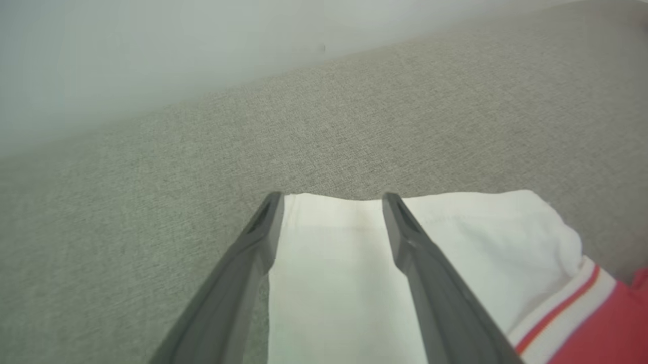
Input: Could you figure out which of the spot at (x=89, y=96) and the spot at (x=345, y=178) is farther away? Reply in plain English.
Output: Looking at the spot at (x=89, y=96) and the spot at (x=345, y=178), the one further back is the spot at (x=89, y=96).
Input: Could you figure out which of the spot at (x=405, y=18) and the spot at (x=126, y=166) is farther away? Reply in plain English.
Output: Looking at the spot at (x=405, y=18) and the spot at (x=126, y=166), the one further back is the spot at (x=405, y=18).
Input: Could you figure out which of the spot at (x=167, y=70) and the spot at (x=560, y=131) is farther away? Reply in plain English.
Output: Looking at the spot at (x=167, y=70) and the spot at (x=560, y=131), the one further back is the spot at (x=167, y=70).
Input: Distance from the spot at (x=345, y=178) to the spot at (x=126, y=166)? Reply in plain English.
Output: The straight-line distance between the spot at (x=126, y=166) and the spot at (x=345, y=178) is 14.5cm.
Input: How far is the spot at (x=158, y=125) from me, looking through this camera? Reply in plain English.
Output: The camera is separated from the spot at (x=158, y=125) by 18.1cm.
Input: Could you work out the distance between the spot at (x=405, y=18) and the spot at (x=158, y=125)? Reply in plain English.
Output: A string stretched from the spot at (x=405, y=18) to the spot at (x=158, y=125) would measure 37.3cm.
